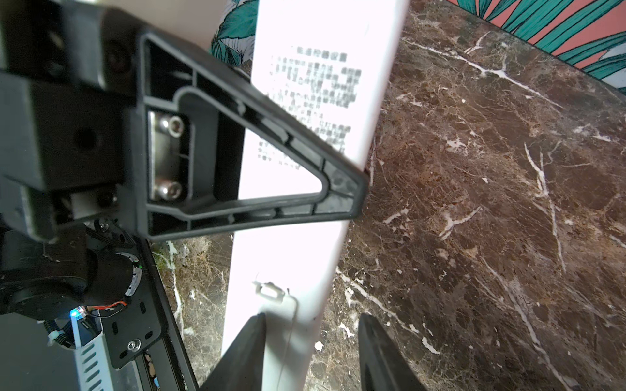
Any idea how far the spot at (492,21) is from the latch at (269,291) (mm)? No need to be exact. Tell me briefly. Looks like 640 mm.
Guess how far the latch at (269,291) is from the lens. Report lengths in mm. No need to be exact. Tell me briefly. Roughly 95 mm.
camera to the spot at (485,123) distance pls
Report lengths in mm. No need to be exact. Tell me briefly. The depth is 341 mm.
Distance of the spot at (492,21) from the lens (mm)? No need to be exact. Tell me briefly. The camera is 441 mm from the spot at (492,21).
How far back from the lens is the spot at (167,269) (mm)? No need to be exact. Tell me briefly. Approximately 321 mm.
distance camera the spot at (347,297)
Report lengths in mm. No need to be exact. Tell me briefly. Close to 278 mm.
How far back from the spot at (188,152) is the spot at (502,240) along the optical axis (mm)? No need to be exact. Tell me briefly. Looks like 196 mm.
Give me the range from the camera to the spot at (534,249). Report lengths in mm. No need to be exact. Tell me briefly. Somewhere near 271 mm.
